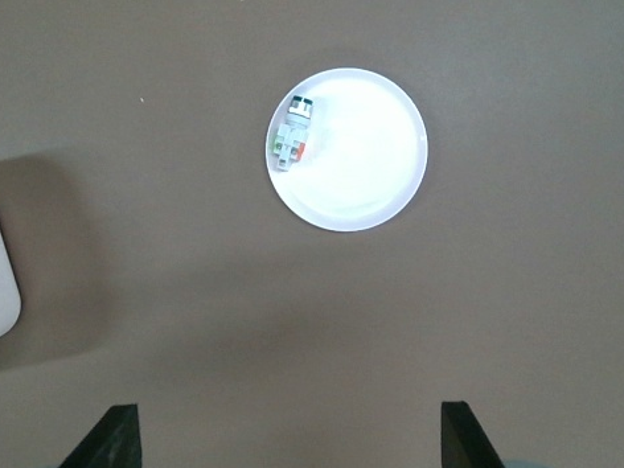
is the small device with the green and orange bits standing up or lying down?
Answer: it's lying down on its side.
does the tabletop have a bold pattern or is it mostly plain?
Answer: mostly plain
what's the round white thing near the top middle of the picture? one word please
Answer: plate
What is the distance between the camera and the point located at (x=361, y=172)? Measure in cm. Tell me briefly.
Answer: 59.9 cm from the camera.
